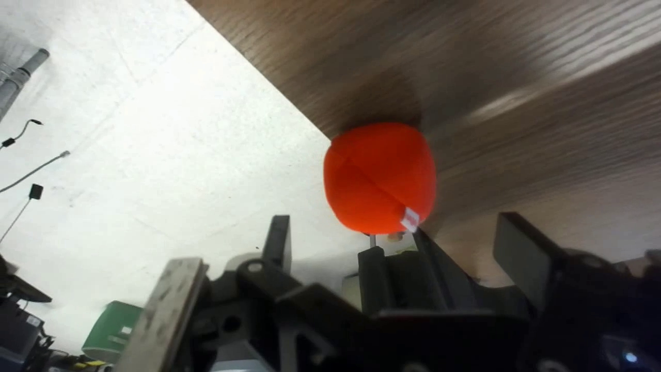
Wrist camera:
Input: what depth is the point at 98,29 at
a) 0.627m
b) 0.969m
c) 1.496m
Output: b
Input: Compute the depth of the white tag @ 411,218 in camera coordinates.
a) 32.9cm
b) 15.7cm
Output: b
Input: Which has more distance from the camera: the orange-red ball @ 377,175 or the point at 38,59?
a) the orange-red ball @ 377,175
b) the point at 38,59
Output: b
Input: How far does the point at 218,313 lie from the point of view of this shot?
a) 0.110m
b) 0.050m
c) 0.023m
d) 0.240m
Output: a
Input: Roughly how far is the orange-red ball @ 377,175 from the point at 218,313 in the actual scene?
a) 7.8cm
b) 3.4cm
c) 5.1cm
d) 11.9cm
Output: a
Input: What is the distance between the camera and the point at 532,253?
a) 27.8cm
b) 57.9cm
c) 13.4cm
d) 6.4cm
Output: c
